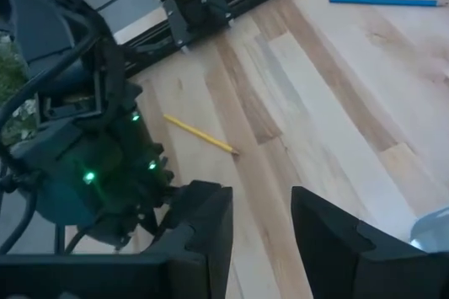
Is the gripper's aim off the yellow pencil at x=201, y=134 by no more than 2 inches? Return a boolean. -> False
How far is the yellow pencil at x=201, y=134 from me, looking through this camera? Tell me briefly. -> Somewhere near 17.6 inches.
